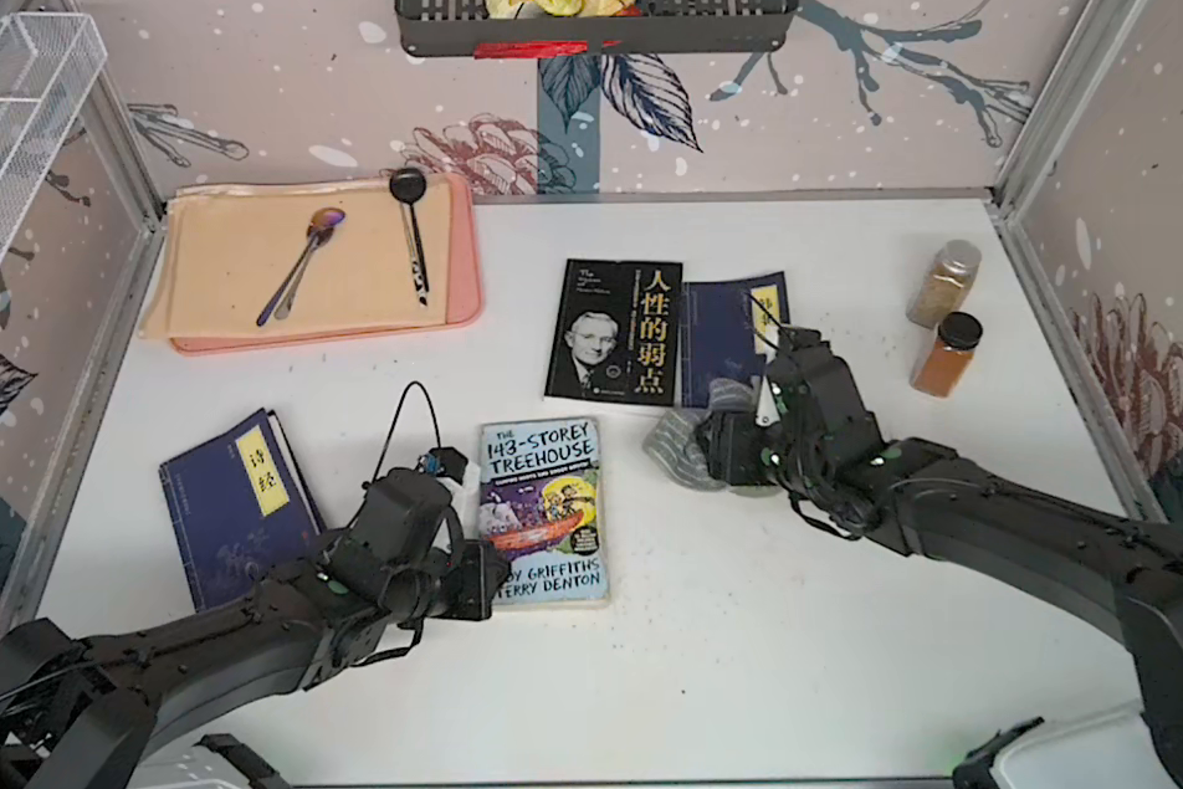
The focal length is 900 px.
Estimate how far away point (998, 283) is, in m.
1.16
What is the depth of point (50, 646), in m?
0.47
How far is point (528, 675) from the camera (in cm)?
86.4
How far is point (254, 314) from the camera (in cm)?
110.7
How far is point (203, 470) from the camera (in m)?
0.95
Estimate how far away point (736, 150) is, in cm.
123.5
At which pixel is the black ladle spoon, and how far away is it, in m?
(408, 185), 1.229 m
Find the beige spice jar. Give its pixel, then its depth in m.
(943, 287), 1.039 m
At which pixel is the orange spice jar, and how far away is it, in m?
(941, 368), 1.003 m
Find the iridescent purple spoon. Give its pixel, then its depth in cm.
(327, 219), 120.5 cm
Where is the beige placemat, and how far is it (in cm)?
(287, 256), 116.4 cm
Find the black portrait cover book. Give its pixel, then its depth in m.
(615, 339), 1.063 m
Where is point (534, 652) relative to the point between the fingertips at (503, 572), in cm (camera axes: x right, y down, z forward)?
3.0, 7.2, -1.5
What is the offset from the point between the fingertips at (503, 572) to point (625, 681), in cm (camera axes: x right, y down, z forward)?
11.5, 9.2, -3.1
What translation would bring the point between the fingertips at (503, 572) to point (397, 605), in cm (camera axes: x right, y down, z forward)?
-8.0, -2.6, -15.9
